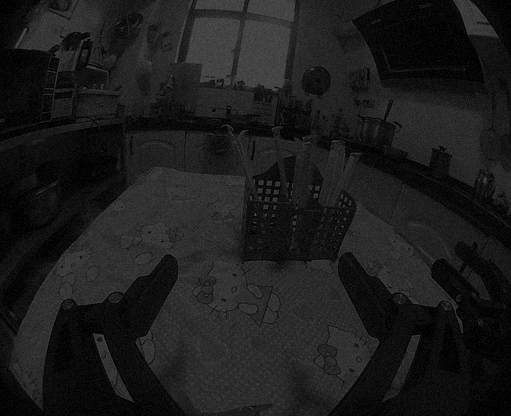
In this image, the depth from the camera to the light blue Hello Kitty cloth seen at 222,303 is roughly 0.218m.
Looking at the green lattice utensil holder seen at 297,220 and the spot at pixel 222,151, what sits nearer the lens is the green lattice utensil holder seen at 297,220.
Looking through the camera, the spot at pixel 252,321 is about 0.200m away.
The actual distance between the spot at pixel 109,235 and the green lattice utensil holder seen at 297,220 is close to 0.334m.
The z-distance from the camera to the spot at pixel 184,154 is 1.168m.
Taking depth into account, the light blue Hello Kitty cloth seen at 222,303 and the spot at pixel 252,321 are 0.042m apart.
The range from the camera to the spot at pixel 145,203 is 0.425m.
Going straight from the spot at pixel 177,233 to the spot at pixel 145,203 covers 0.160m.
